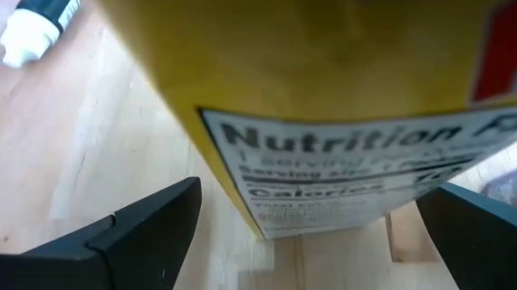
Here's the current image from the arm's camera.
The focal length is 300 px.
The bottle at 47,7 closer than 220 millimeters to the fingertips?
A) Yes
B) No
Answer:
A) Yes
